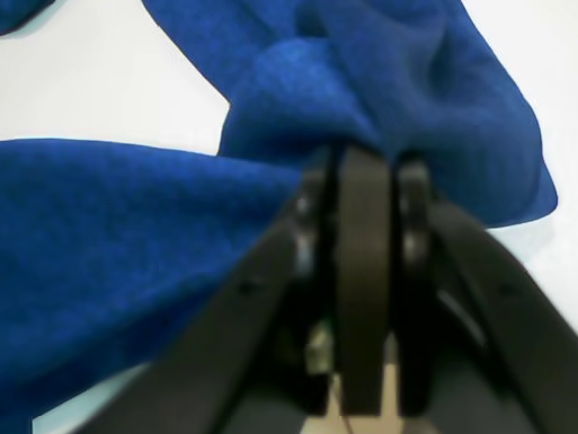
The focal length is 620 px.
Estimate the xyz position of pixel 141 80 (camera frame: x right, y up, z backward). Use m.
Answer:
(-0.054, 0.051, -0.245)

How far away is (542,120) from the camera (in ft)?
0.69

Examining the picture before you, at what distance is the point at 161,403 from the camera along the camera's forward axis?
0.220 ft

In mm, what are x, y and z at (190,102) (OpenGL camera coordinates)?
(-35, 43, -240)

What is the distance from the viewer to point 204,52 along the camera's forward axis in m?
0.22

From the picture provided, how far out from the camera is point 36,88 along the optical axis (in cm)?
25.5

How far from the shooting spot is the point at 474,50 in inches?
8.23

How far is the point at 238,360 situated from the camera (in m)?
0.07

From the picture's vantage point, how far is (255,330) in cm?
7.7

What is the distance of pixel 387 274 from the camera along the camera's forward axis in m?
0.09

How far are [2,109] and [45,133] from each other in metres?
0.02

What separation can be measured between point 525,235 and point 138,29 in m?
0.16

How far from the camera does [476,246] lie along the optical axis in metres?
0.09

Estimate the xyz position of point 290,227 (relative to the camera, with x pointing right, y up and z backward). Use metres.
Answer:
(0.001, -0.002, -0.096)
